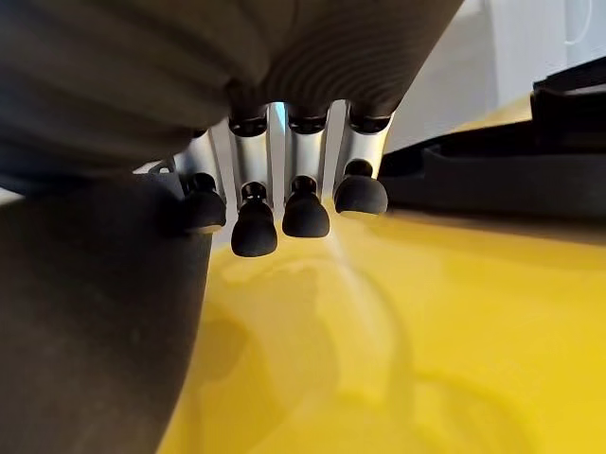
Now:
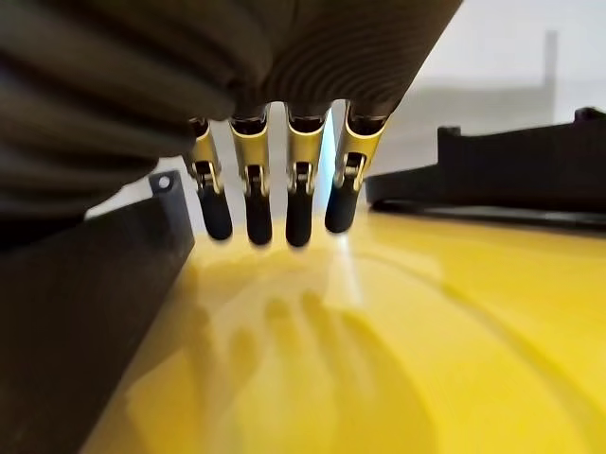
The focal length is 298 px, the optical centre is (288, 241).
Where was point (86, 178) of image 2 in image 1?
on the gripper
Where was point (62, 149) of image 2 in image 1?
on the gripper
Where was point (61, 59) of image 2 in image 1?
on the gripper
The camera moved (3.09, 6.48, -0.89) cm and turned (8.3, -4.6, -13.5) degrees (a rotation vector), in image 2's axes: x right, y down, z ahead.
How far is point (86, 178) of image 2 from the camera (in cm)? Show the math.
In image 1: it moves with the camera, so can't triangulate
Estimated depth ≈ 6.2 cm
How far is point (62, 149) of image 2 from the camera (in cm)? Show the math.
In image 1: it moves with the camera, so can't triangulate
Estimated depth ≈ 5.5 cm
